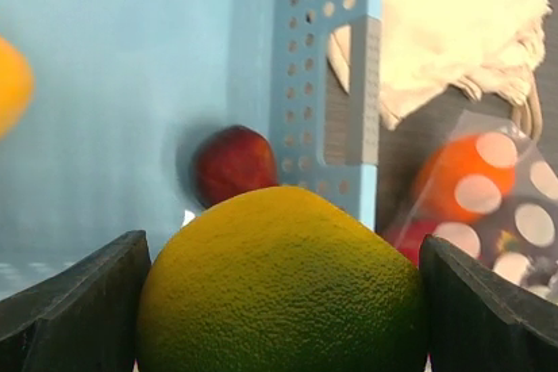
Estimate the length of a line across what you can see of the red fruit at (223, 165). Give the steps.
Physical size: about 4.4 cm
Edge pixels: (193, 175), (271, 150)
Size in the image = sqrt((271 - 193)^2 + (175 - 150)^2) = 82 px
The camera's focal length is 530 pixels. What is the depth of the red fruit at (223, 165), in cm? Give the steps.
Distance = focal length * physical size / size in the image = 530 * 4.4 / 82 = 28.4 cm
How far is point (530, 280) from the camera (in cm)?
33.7
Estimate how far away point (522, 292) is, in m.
0.101
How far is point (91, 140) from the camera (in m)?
0.271
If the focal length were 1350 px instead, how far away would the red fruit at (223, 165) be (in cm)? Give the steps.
Distance = focal length * physical size / size in the image = 1350 * 4.4 / 82 = 72.4 cm
